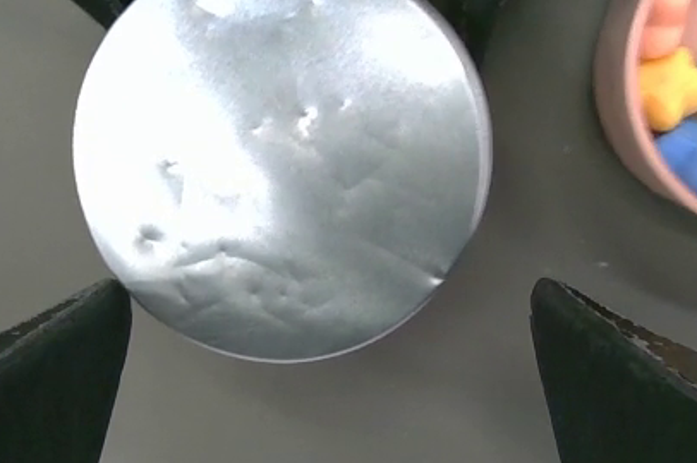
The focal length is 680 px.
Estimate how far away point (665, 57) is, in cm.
16.3
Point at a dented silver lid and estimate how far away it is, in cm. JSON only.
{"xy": [282, 120], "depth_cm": 12.7}
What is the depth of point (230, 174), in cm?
12.9
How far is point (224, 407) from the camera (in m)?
0.213
